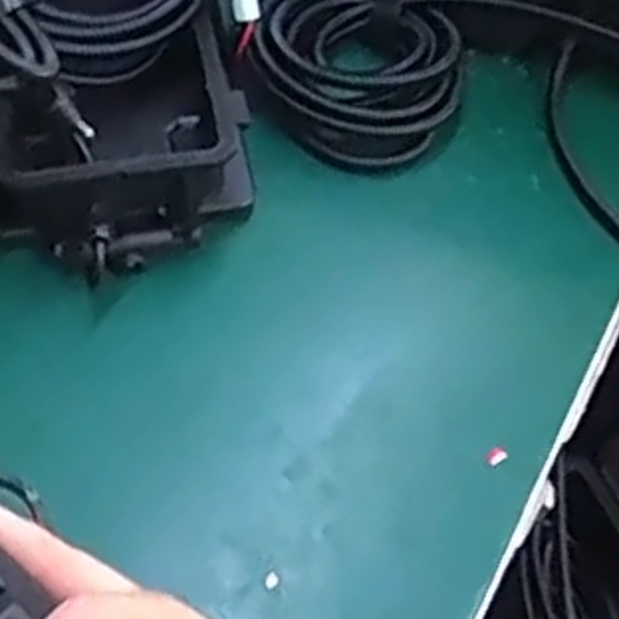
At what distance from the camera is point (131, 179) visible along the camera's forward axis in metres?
0.451

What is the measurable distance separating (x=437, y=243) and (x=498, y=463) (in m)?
0.113

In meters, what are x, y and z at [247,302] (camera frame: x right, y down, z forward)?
(-0.027, -0.003, 0.488)

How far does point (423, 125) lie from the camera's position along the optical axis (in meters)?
0.525

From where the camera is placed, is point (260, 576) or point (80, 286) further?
point (80, 286)

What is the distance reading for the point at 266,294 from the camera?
0.492m

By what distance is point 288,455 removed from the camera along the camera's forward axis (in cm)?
45.7

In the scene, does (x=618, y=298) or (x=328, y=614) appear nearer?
(x=328, y=614)

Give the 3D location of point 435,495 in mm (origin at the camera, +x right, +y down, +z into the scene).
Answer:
(49, 72, 449)

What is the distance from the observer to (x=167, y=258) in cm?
49.3

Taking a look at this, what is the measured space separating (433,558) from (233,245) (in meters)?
0.161

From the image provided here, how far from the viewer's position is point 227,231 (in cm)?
50.4

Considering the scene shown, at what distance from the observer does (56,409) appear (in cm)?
45.6

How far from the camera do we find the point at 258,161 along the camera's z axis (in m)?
0.523

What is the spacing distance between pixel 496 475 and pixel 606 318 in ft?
0.305

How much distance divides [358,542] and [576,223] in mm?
187

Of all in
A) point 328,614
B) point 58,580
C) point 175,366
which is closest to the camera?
point 58,580

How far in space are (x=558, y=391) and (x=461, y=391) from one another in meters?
0.041

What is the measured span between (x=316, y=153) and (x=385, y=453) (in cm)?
15.4

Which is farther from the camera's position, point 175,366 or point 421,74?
point 421,74

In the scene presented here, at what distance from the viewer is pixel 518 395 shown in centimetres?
47.6

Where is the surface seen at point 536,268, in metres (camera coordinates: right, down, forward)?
(0.104, -0.019, 0.511)

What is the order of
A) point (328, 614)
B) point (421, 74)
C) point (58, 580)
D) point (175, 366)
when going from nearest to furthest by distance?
point (58, 580) < point (328, 614) < point (175, 366) < point (421, 74)
